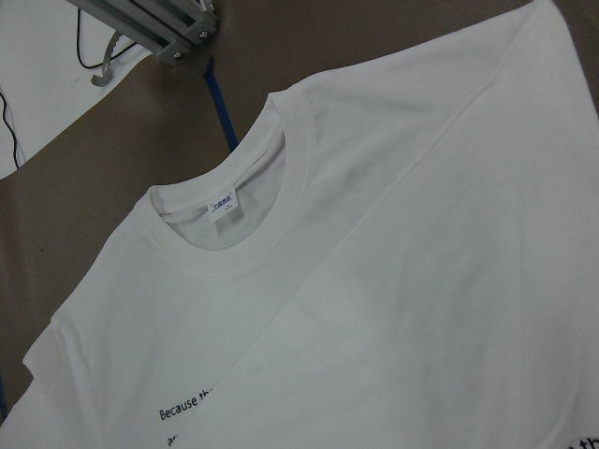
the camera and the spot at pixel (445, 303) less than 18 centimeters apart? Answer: No.
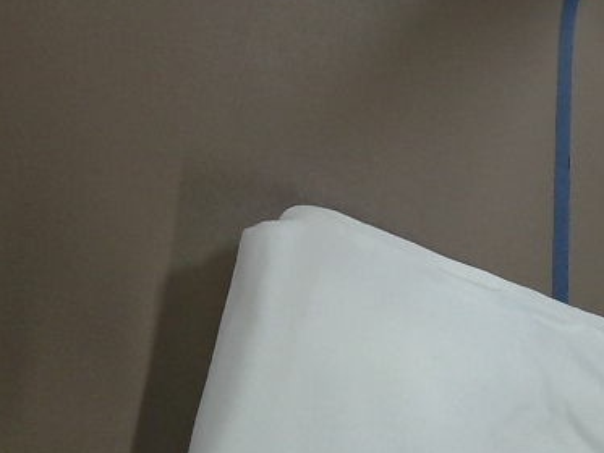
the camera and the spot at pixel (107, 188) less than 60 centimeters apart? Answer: Yes.
